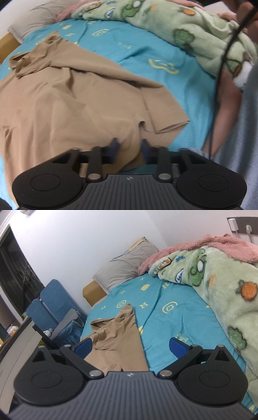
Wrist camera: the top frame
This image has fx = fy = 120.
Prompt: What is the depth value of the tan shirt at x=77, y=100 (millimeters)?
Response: About 191mm from the camera.

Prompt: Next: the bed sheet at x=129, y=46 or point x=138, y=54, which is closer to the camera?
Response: The nearer one is point x=138, y=54.

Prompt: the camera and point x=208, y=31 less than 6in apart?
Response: No

